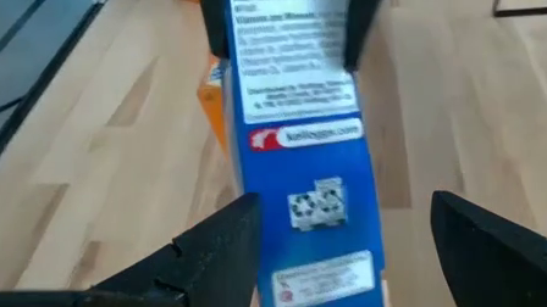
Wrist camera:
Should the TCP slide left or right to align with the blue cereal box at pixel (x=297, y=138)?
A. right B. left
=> B
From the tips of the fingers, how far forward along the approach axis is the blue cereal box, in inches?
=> 0.5 inches
